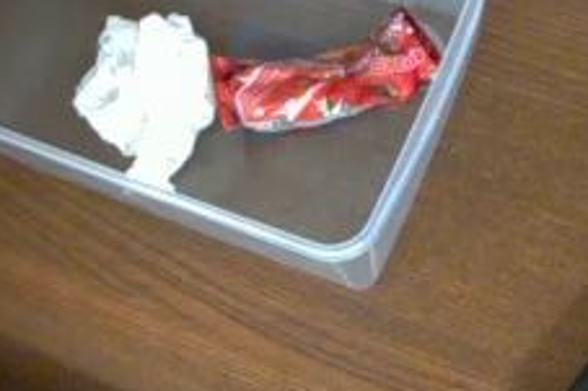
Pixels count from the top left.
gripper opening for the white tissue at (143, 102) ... 0.072 m
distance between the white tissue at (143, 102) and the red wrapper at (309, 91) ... 0.089 m
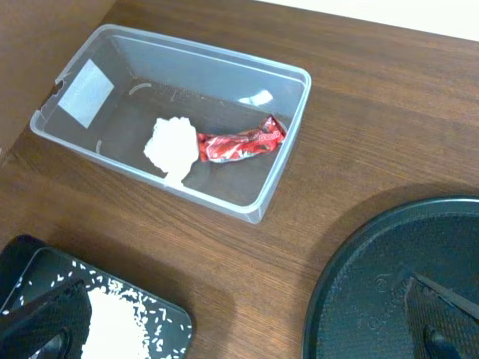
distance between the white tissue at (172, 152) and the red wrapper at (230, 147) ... 0.081 m
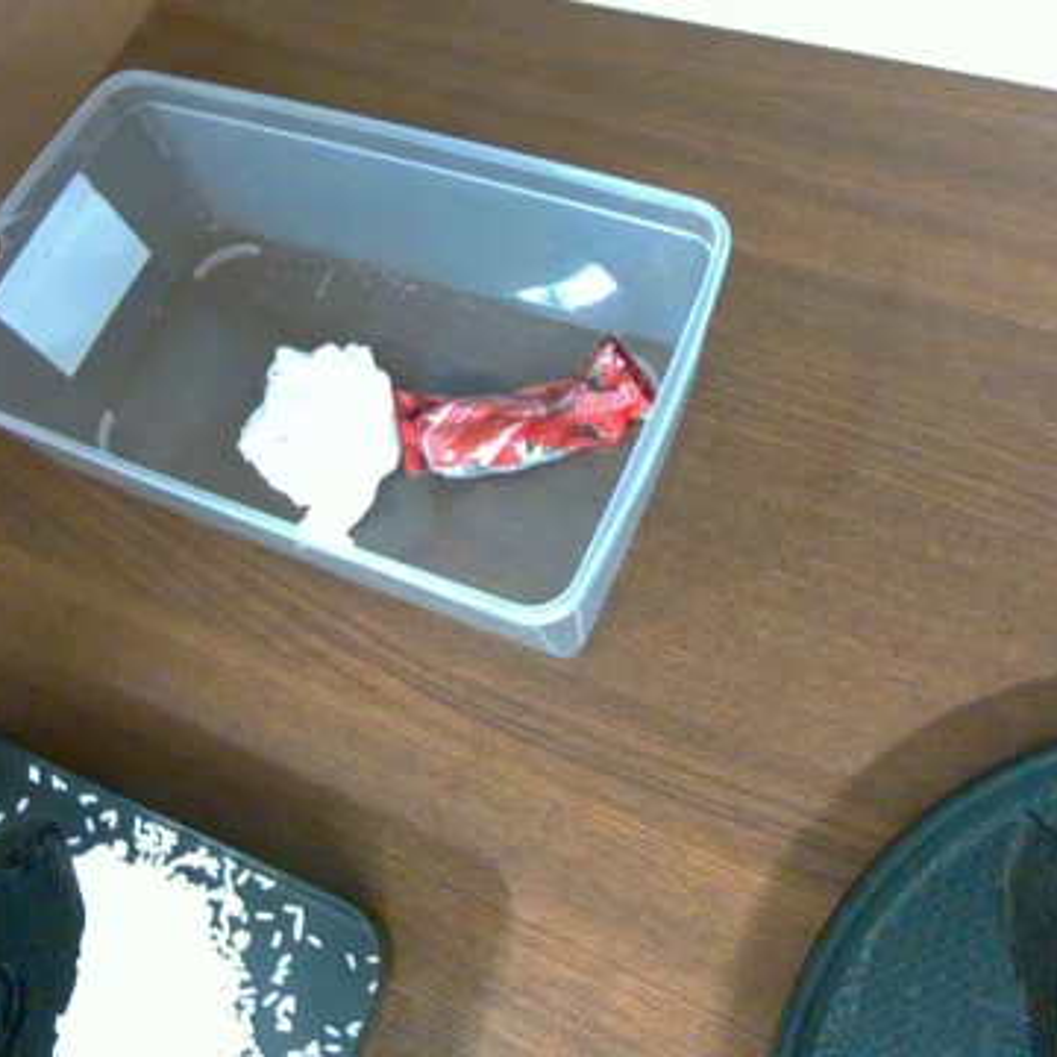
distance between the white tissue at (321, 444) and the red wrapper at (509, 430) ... 0.089 m
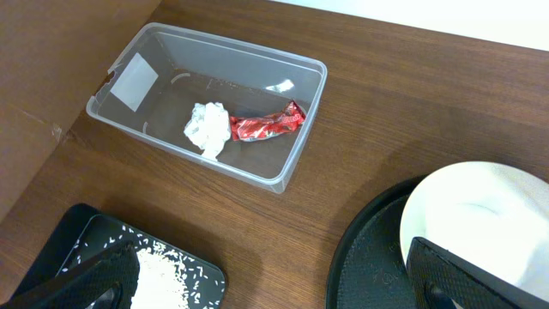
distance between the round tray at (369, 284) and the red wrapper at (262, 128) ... 0.261 m
